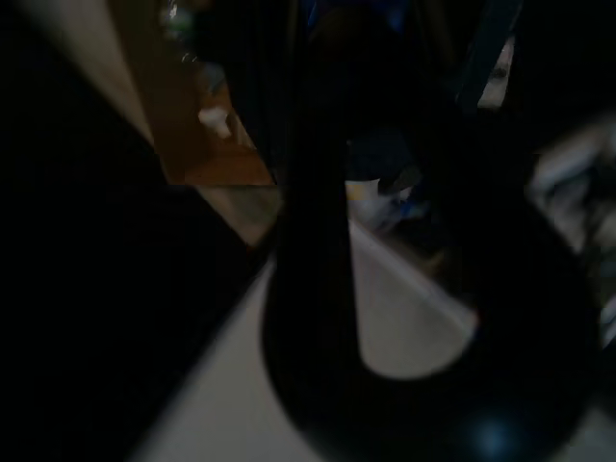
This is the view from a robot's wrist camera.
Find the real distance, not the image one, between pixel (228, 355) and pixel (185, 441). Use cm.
9.4
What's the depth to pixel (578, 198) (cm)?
58.2
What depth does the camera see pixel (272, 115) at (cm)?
7.3
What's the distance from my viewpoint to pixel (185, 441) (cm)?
34.7
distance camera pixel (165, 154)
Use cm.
61.0
